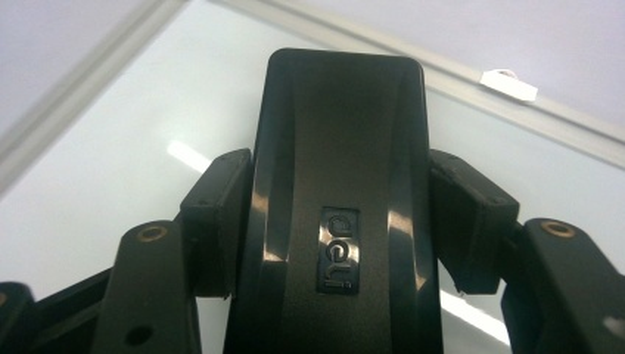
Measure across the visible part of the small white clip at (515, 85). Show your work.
Actual size ≈ 2.3 cm
Endpoints: (484, 73), (536, 94)
Size in the image = √((536 - 484)² + (94 - 73)²) = 56 px
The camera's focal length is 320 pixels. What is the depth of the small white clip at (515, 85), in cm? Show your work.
Distance from the camera = focal length · actual size / size in the image = 320 · 2.3 / 56 = 13.1 cm
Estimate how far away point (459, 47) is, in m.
0.150
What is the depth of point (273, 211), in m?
0.079
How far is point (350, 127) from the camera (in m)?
0.087
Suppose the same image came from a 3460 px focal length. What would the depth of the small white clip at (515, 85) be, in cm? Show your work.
Distance from the camera = focal length · actual size / size in the image = 3460 · 2.3 / 56 = 142.1 cm
